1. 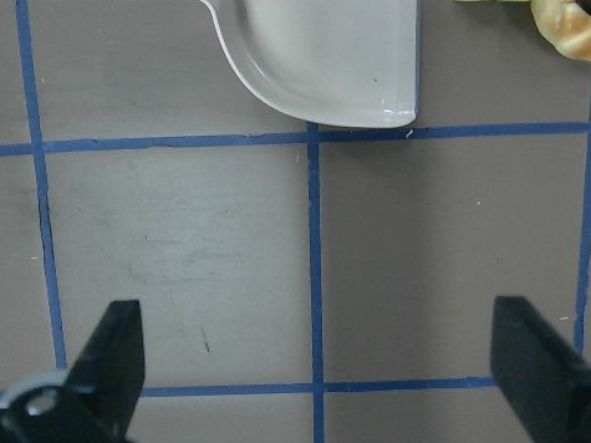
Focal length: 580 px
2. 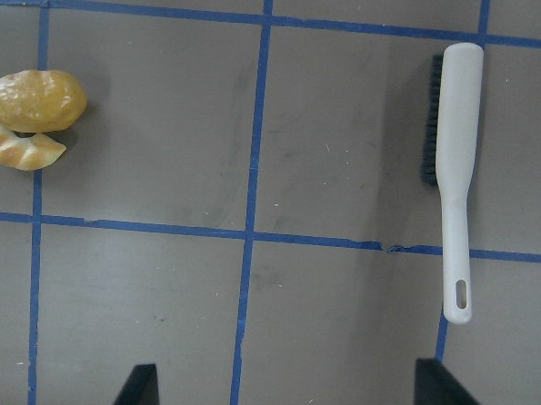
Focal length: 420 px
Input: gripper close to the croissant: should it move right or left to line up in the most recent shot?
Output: left
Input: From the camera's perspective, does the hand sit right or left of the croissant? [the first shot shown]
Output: left
